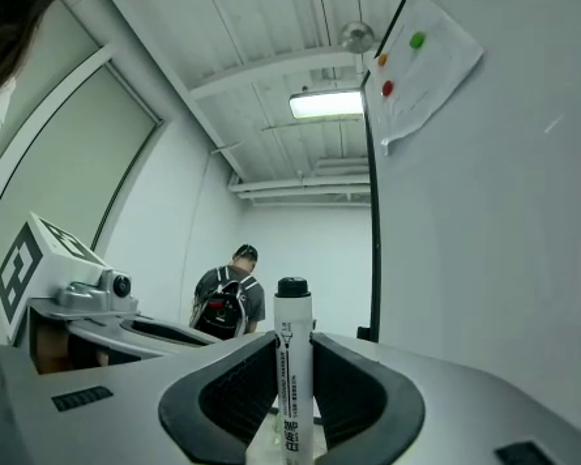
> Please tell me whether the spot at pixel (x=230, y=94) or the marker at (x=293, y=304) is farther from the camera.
the spot at pixel (x=230, y=94)
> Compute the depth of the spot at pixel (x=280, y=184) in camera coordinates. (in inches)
82.0 in
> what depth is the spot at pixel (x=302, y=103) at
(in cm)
129.9 cm
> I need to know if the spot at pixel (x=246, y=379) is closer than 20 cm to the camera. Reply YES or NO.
YES
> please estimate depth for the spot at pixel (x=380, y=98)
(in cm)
32.9 cm
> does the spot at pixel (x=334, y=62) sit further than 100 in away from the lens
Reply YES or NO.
NO
